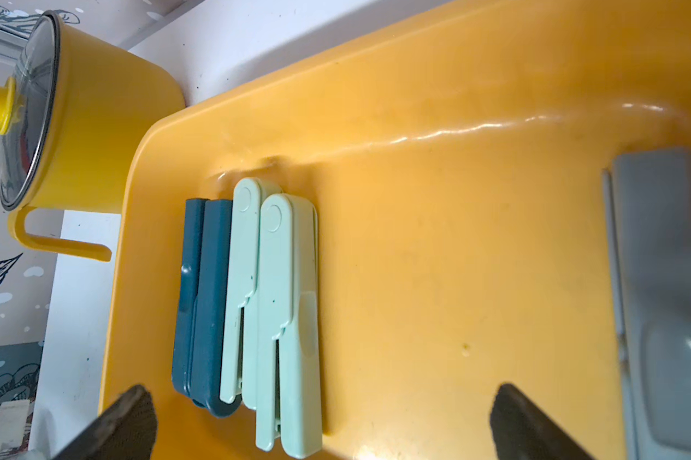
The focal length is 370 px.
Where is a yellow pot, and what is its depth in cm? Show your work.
Position in the image: (82, 99)
Edges: (12, 234), (105, 43)
Apparent size = sqrt((105 - 12)^2 + (234 - 43)^2) = 212 px
Physical size: about 18.1 cm
Depth = focal length * physical size / apparent size = 370 * 18.1 / 212 = 31.6 cm
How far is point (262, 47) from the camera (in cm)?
32.2
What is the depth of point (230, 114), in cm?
22.4
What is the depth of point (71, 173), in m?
0.312
